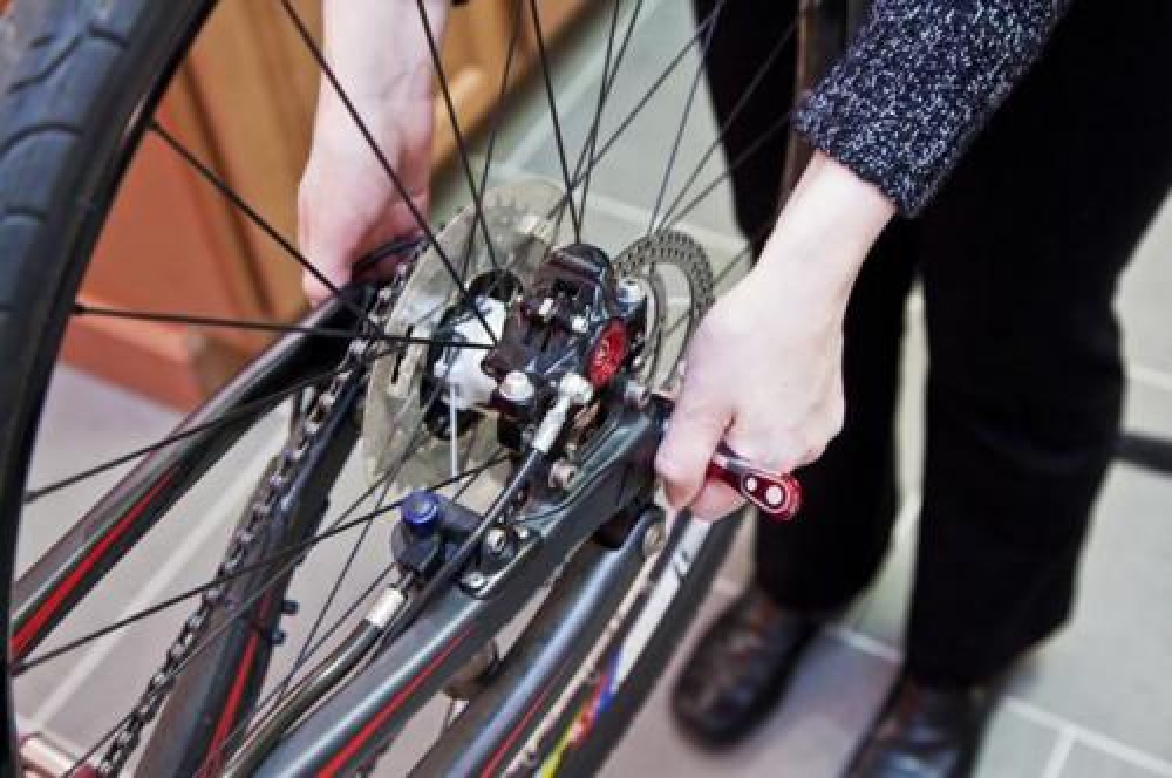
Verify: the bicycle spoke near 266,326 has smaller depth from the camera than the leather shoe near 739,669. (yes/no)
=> Yes
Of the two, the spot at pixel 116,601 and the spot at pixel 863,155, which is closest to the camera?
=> The spot at pixel 863,155, I think.
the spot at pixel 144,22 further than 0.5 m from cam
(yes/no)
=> Yes
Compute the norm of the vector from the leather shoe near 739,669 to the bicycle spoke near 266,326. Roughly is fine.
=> roughly 0.9 m
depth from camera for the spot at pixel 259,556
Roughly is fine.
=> Approximately 1.3 m.
